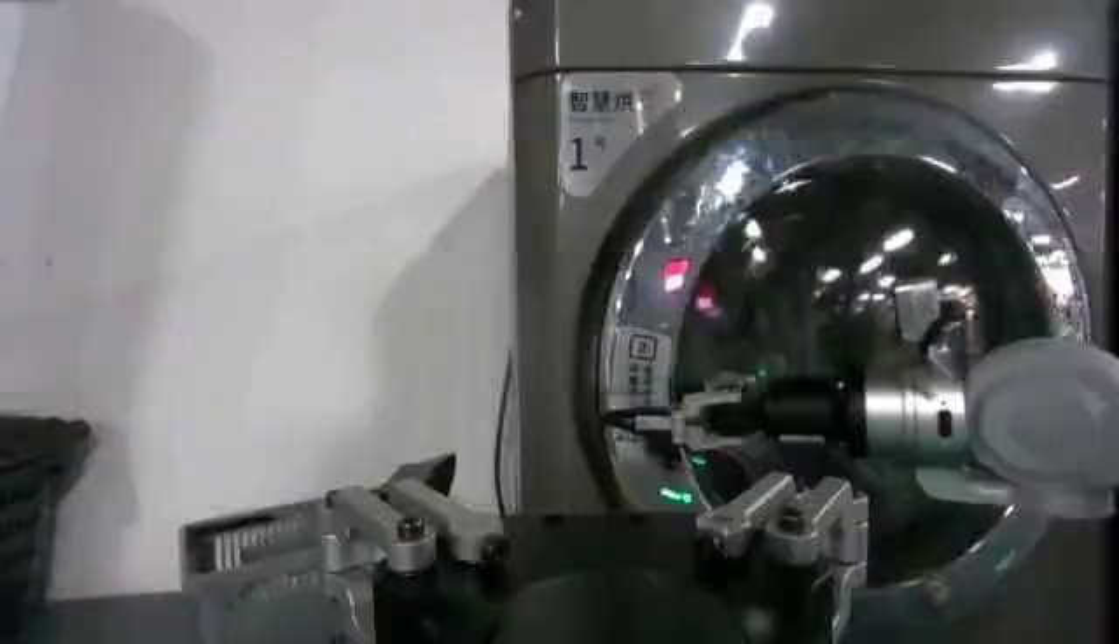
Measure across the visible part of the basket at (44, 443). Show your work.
True size: about 36.8 cm
Edge pixels: (45, 419), (45, 599)
Size in the image = 599 - 419 = 180 px
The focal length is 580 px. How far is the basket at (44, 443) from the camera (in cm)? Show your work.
Distance = focal length * true size / size in the image = 580 * 36.8 / 180 = 118.6 cm
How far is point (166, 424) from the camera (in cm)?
124.7
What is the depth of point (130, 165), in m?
1.238
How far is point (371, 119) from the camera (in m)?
1.274
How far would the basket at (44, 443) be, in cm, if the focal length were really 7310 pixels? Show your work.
Distance = focal length * true size / size in the image = 7310 * 36.8 / 180 = 1494.5 cm
